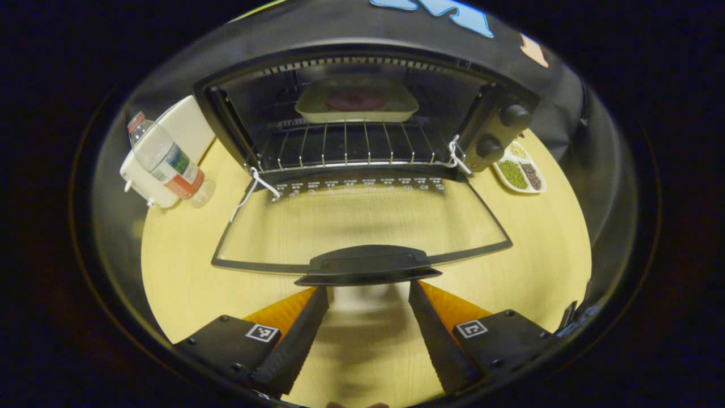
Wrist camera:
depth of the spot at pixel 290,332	2.7 in.
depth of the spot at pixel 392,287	7.0 in.
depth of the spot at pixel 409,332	6.0 in.
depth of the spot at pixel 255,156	7.4 in.
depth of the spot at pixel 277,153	8.7 in.
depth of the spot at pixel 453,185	9.4 in.
